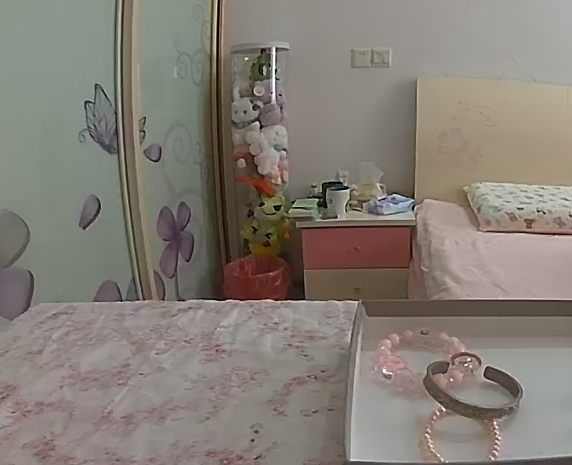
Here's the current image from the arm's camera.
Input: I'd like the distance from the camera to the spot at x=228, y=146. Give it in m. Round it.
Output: 2.4 metres
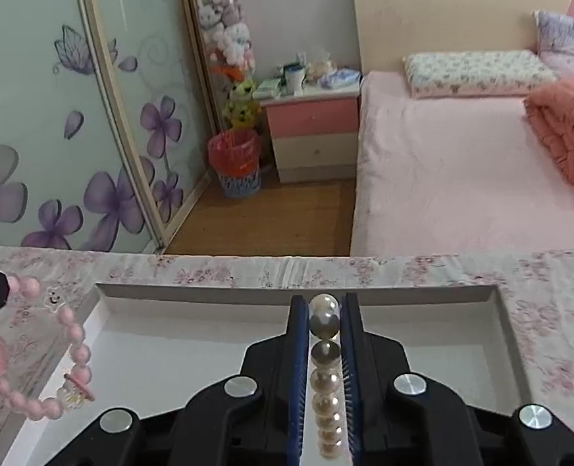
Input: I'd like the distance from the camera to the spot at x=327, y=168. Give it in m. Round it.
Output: 2.0 metres
